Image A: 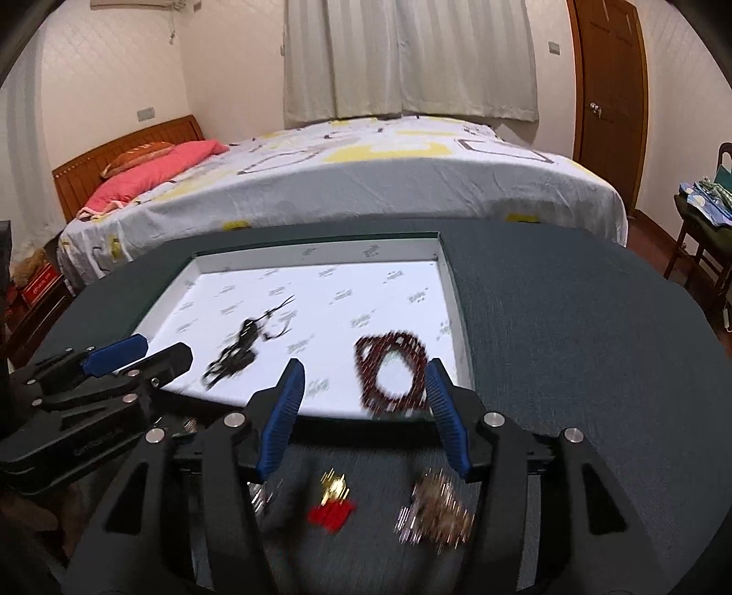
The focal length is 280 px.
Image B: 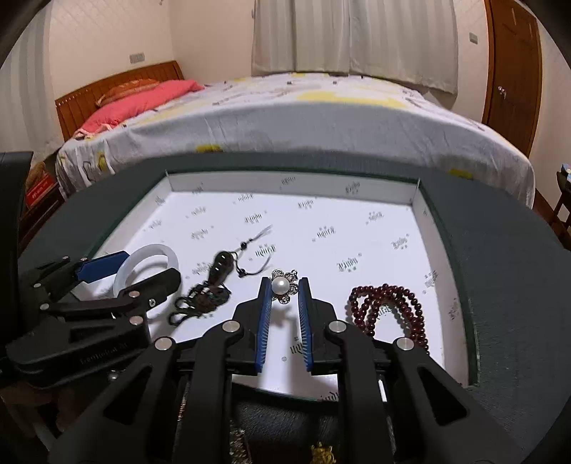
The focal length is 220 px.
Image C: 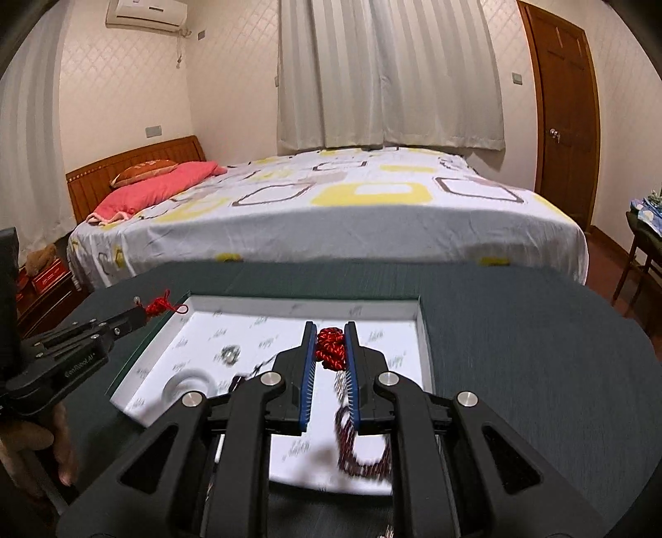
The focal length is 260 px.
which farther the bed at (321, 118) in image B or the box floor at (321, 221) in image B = The bed
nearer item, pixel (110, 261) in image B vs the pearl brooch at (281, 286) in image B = The pearl brooch at (281, 286) in image B
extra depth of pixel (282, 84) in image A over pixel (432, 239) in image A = 121 cm
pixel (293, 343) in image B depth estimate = 13 cm
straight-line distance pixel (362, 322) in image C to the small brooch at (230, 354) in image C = 17 cm
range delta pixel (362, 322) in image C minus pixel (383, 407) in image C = 23 cm
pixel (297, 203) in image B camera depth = 24 cm
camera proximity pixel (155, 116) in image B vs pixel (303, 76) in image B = Pixel (155, 116) in image B
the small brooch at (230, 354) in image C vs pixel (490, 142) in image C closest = The small brooch at (230, 354) in image C
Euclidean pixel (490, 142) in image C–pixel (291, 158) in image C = 143 cm
